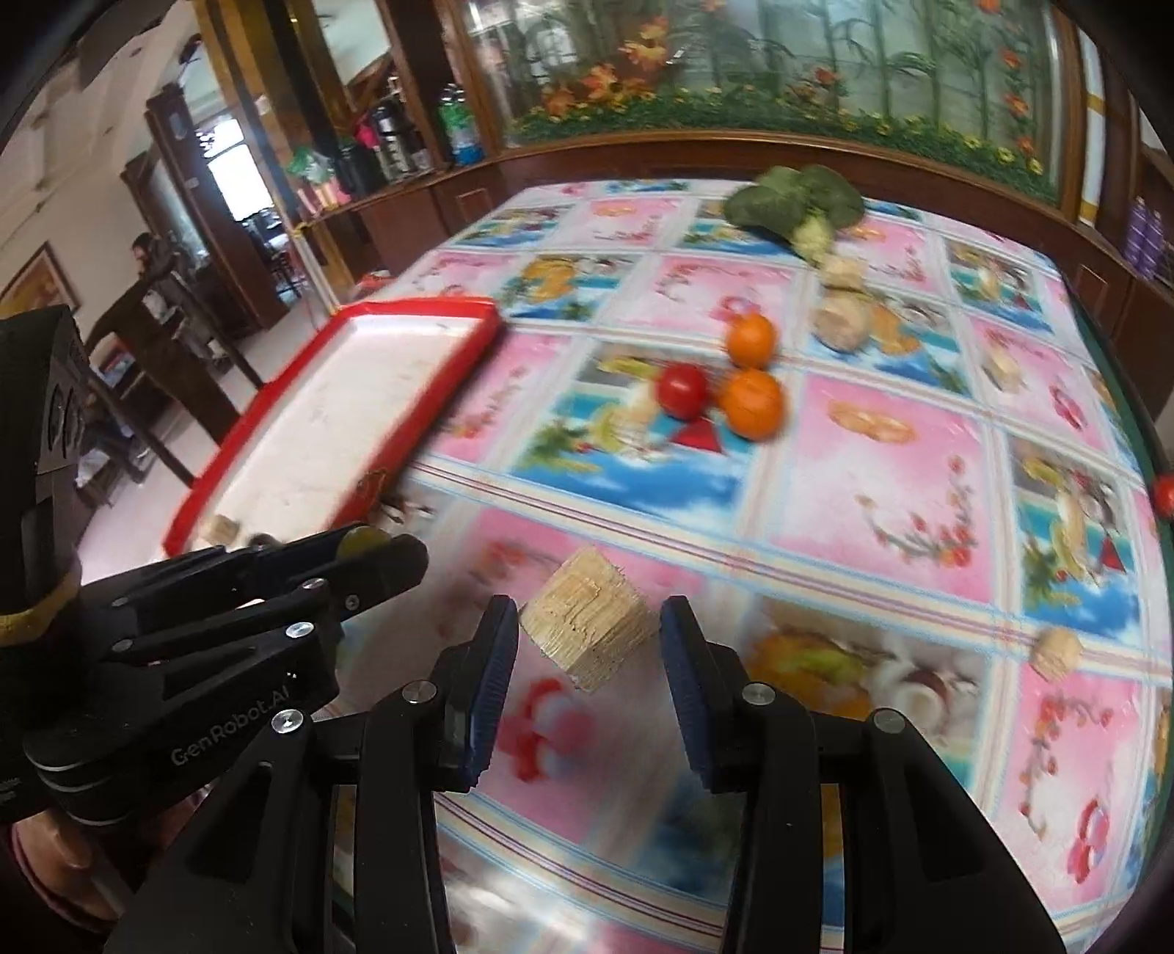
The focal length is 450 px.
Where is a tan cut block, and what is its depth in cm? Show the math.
Pixel: (591, 629)
Edge pixels: (547, 658), (627, 580)
Span in pixels = √((627 - 547)² + (658 - 580)²) = 112 px
True span ≈ 2.9 cm
Distance from the camera = focal length · true span / span in pixels = 450 · 2.9 / 112 = 11.7 cm
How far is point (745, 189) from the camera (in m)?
0.341
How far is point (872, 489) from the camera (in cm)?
19.1
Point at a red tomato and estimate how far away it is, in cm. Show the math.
Pixel: (682, 390)
Edge pixels: (684, 362), (684, 421)
Span in pixels = 421 - 362 = 59 px
True span ≈ 3.2 cm
Distance from the camera = focal length · true span / span in pixels = 450 · 3.2 / 59 = 24.4 cm
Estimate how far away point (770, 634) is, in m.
0.165
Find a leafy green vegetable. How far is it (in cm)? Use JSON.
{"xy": [795, 197], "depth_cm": 30.3}
